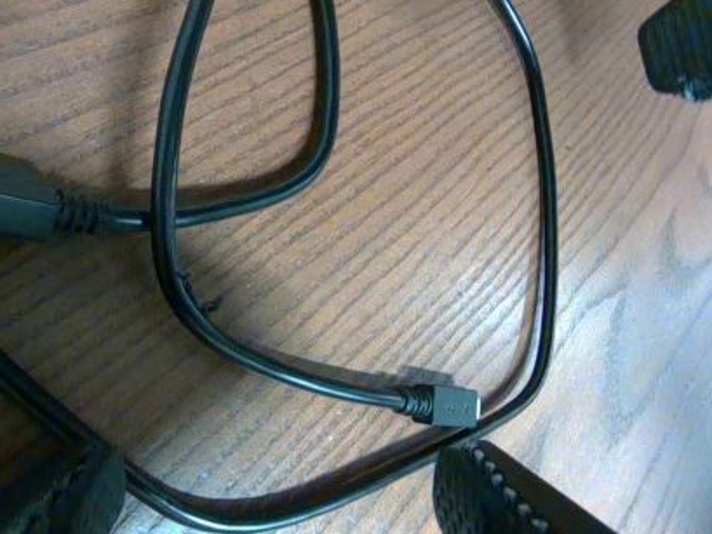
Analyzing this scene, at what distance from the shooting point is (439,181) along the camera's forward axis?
170 millimetres

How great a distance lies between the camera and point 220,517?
0.351ft

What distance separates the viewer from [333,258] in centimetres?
13.8

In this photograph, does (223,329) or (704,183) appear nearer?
(223,329)

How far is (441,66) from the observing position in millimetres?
176

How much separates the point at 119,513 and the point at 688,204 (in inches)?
12.44

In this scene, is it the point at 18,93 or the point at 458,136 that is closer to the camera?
the point at 18,93

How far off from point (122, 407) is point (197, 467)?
2.0 cm

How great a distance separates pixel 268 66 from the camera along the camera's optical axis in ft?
0.424

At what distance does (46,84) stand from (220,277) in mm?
48

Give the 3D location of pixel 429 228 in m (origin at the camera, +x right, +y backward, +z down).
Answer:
(0.020, -0.164, -0.011)

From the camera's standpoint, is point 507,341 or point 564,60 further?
point 564,60

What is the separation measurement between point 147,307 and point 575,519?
0.076 m

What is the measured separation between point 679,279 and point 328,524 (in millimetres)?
241

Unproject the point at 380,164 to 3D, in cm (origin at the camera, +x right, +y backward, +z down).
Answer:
(0.6, -15.3, -2.7)

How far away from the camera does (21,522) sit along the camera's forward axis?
6.6 cm

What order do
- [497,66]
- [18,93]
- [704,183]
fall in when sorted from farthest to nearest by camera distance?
1. [704,183]
2. [497,66]
3. [18,93]

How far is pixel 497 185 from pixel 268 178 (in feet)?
0.301

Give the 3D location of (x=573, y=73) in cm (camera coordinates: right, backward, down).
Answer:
(8.5, -23.8, -7.7)

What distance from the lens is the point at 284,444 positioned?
0.400 feet

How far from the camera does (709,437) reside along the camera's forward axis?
0.306m

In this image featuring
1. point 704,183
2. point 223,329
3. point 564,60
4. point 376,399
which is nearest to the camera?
point 223,329

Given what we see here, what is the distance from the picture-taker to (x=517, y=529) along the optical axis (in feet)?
0.261
